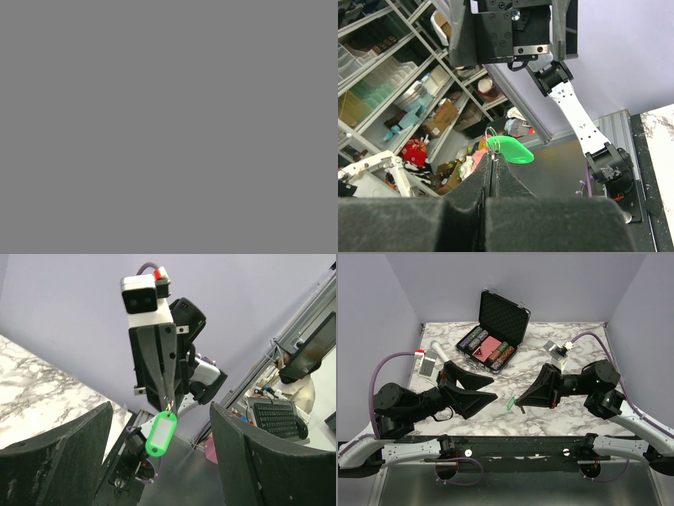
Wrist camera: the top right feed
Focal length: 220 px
**Question:** Report the depth value at the spot at pixel [548, 7].
a. 9 inches
b. 20 inches
c. 31 inches
d. 13 inches
**Answer:** a.

**Question:** What's the distance from my viewpoint to the spot at pixel [635, 213]?
a. 39 inches
b. 20 inches
c. 78 inches
**Answer:** b.

**Question:** In this image, is the spot at pixel [639, 110] over 50 inches away from the camera?
a. Yes
b. No
**Answer:** b.

**Question:** I want to know how far the spot at pixel [548, 7] is from the spot at pixel [639, 110].
a. 17 inches
b. 26 inches
**Answer:** b.

